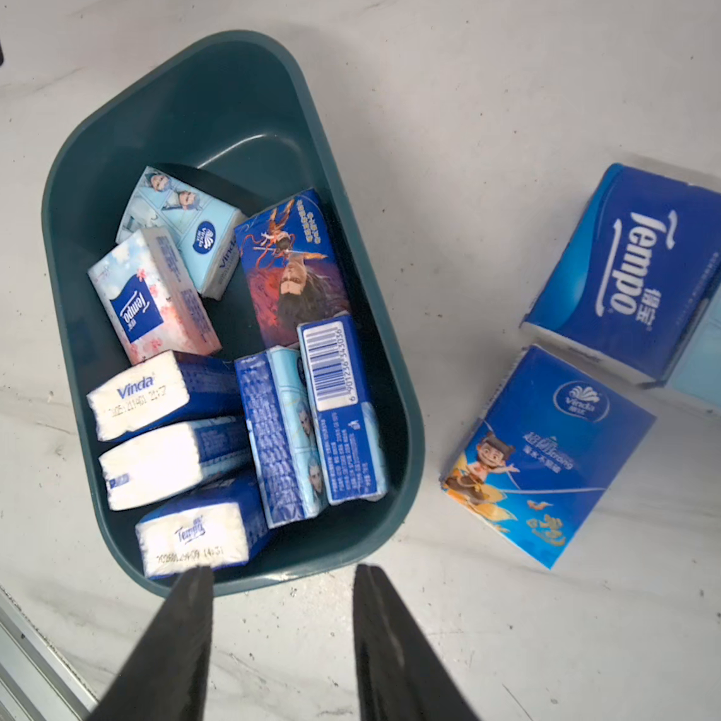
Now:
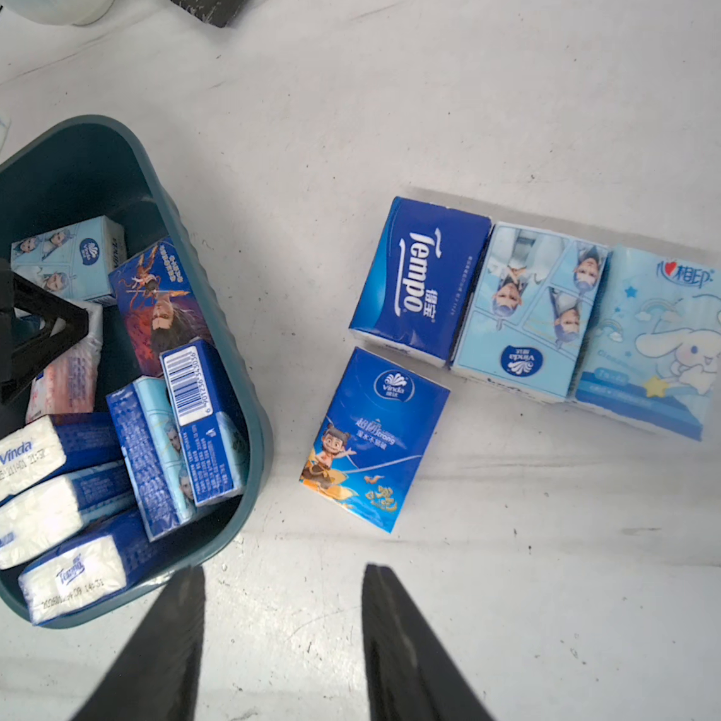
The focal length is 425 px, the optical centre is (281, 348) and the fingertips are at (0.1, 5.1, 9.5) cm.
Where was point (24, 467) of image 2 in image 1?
[144, 403]
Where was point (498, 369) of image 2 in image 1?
out of view
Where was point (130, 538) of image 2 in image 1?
[251, 510]
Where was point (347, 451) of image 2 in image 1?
[508, 467]
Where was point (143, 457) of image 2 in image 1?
[270, 436]
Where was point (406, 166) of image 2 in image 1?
[618, 124]
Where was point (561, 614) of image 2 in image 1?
out of view
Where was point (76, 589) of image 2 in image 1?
[194, 551]
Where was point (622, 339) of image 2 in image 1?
out of view
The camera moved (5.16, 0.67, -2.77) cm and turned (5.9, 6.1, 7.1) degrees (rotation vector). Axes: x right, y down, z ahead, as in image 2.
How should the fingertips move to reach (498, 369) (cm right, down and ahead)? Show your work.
Match in image 1: out of view, so can't triangulate
Estimated depth ≈ 20.5 cm
Right of the camera = (x − centre x) × depth / focal length = (498 − 281) × 20.5 / 425 = 10.5 cm
Down from the camera = (y − centre y) × depth / focal length = (369 − 348) × 20.5 / 425 = 1.0 cm
From the fingertips = (right, down, depth) − fingertips = (10.5, 1.0, 20.5) − (0.1, 5.1, 9.5) = (10.4, -4.1, 11.0) cm
Would the fingertips close on that exact spot? no
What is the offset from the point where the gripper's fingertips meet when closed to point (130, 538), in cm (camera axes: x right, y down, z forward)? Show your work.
Match in image 1: (251, 510)
Lens distortion: small
Without the rotation = (251, 510) rotated by (-5.9, -6.1, -7.1) degrees = (227, 570)
Shift in x = 227 − 130 = 97 px
Pixels from centre = 227 − 281 = -54 px
Depth = (focal length × move right − pixels from centre × move ahead) / shift = (425 × 5.16 − (-54) × (-2.77)) / 97 = (2193 − 149.58) / 97 = 2043.42 / 97 = 21.1 cm
Right of the camera ≈ -7.4 cm
Down from the camera ≈ 8.8 cm
From the fingertips = (right, down, depth) − fingertips = (-7.4, 8.8, 21.1) − (0.1, 5.1, 9.5) = (-7.5, 3.7, 11.6) cm
Would the fingertips close on that exact spot? no
